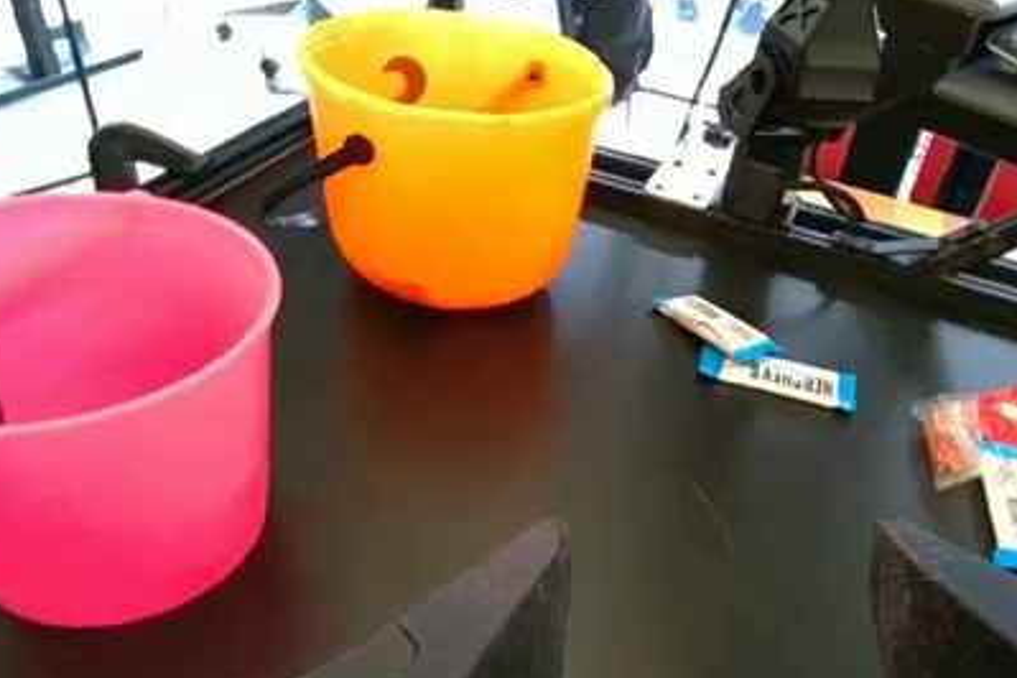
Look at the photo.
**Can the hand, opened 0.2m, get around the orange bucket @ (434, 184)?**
Yes

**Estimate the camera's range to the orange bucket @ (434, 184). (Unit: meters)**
About 0.427m

